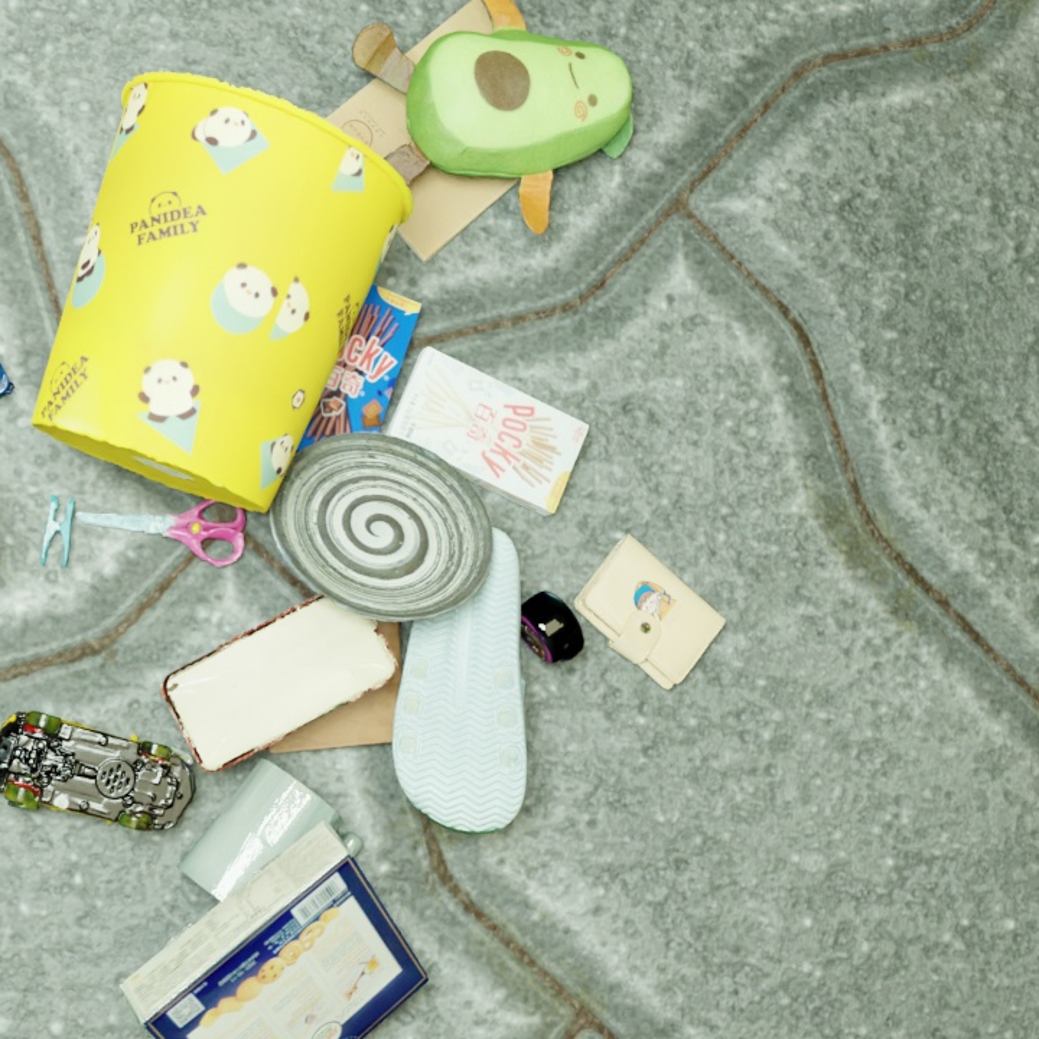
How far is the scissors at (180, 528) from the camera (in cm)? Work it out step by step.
Opposite edges: (80, 510), (241, 555)
Physical span across the line of sight ≈ 13.3 cm
Span in the image = √((241 − 80)² + (555 − 510)²) = 167 px
Focal length ≈ 1320 px
Distance = focal length × physical span ÷ span in the image = 1320 × 13.3 ÷ 167 = 105.1 cm
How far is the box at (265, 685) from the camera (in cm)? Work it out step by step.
Opposite edges: (180, 731), (377, 625)
Physical span across the line of sight ≈ 17.0 cm
Span in the image = √((377 − 180)² + (731 − 625)²) = 224 px
Distance = focal length × physical span ÷ span in the image = 1320 × 17.0 ÷ 224 = 100.2 cm
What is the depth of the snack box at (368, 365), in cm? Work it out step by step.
Opposite edges: (377, 285), (306, 446)
Physical span across the line of sight ≈ 14.4 cm
Span in the image = √((377 − 306)² + (446 − 285)²) = 176 px
Distance = focal length × physical span ÷ span in the image = 1320 × 14.4 ÷ 176 = 108.0 cm
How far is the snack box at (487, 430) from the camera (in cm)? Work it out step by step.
Opposite edges: (402, 388), (571, 471)
Physical span across the line of sight ≈ 15.8 cm
Span in the image = √((571 − 402)² + (471 − 388)²) = 188 px
Distance = focal length × physical span ÷ span in the image = 1320 × 15.8 ÷ 188 = 110.9 cm
